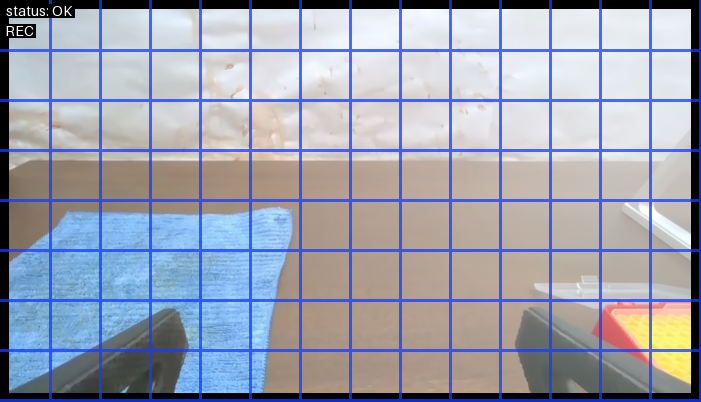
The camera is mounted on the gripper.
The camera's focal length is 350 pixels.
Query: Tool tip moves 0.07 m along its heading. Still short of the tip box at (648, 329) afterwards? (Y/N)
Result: Y
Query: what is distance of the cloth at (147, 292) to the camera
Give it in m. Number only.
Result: 0.333
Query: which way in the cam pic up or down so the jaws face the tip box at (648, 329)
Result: down
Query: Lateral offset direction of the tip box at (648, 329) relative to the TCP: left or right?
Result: right
